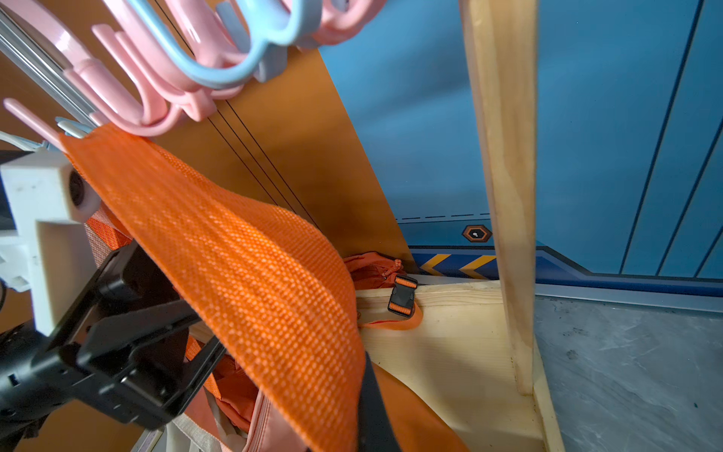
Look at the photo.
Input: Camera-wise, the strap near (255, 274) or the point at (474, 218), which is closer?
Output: The strap near (255, 274)
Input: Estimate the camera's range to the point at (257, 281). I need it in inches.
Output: Approximately 2.7 in
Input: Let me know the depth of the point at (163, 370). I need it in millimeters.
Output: Approximately 139 mm
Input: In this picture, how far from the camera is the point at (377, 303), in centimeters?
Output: Approximately 49.2 cm
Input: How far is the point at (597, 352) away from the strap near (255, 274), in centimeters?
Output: Approximately 48.8 cm
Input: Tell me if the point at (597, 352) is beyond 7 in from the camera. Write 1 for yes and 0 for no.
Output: 1
